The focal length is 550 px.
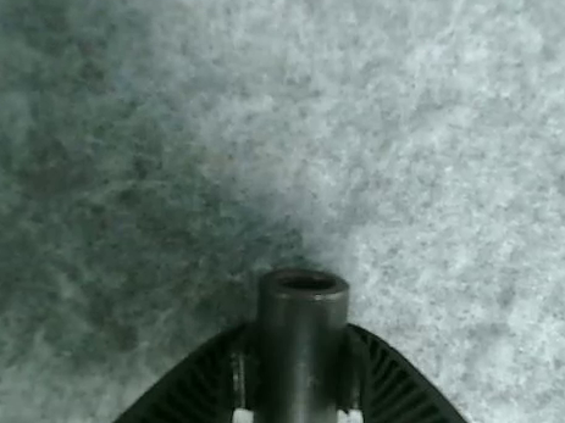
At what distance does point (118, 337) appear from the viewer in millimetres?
119

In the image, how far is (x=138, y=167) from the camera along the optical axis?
120 mm

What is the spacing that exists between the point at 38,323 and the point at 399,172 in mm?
84

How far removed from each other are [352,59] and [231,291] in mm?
59

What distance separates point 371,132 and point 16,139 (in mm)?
74

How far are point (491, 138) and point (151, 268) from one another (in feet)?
0.272

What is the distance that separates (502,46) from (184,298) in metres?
0.093

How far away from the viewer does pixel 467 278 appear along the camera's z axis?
127mm

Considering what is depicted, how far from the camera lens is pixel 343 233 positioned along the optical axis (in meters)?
0.124

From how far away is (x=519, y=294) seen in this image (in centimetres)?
12.8

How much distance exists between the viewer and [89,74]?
119 millimetres

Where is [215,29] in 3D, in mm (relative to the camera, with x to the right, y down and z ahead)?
(-14, -39, 121)

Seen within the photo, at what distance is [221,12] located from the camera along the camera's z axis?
0.399ft

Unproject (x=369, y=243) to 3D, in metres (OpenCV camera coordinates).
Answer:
(0.020, 0.007, 0.125)

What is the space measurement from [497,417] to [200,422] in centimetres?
7.6

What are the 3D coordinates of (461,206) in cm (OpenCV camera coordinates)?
(4.2, -0.1, 12.7)

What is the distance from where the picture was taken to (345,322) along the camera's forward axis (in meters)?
0.108

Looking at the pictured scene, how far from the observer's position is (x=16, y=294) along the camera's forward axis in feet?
0.383
